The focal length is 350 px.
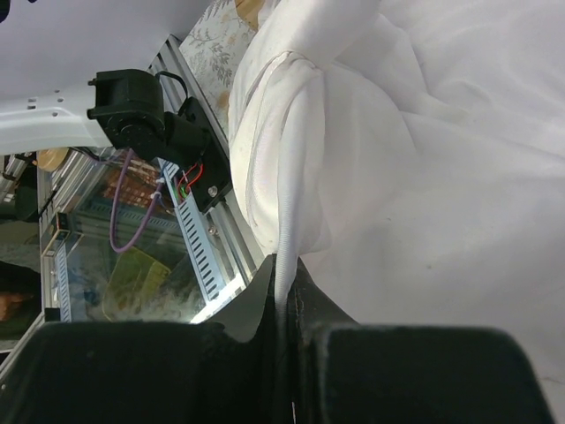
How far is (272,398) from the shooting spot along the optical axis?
0.223 feet

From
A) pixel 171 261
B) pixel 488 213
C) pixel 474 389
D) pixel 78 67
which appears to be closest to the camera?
pixel 474 389

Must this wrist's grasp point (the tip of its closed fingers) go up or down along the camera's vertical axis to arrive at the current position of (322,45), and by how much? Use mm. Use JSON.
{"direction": "up", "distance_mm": 102}

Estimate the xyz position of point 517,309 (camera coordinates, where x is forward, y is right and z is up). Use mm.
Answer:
(236, 160, -65)

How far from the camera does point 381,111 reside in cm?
26.0

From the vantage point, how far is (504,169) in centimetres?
25.4

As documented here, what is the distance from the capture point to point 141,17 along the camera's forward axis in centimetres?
61.9

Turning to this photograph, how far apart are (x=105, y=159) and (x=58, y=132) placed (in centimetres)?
36.8

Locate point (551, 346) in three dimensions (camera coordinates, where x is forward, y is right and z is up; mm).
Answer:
(219, 170, -84)

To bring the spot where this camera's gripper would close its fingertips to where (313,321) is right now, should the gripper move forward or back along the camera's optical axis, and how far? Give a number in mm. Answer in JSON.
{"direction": "back", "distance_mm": 74}

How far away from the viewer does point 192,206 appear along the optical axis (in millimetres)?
486

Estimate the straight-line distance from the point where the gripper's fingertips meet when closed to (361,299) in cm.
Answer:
15.3

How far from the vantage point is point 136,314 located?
0.51 meters

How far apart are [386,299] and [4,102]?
43.8 cm

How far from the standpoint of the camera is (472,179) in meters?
0.27

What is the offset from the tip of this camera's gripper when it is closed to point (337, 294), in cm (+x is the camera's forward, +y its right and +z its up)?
(12.7, 4.2, -4.4)

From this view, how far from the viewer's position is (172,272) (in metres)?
0.48

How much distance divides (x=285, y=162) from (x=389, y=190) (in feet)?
0.59

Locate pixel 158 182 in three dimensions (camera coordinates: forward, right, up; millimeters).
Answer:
(552, -204, 54)

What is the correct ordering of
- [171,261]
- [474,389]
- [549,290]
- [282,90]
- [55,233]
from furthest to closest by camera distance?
[55,233], [171,261], [549,290], [282,90], [474,389]

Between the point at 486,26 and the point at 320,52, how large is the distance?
0.21 m

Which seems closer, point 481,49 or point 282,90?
point 282,90

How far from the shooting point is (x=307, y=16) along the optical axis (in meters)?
0.16

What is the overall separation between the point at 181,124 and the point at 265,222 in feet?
1.16

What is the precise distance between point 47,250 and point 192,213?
1.546ft

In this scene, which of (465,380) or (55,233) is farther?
(55,233)

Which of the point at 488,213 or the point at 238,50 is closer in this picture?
the point at 488,213
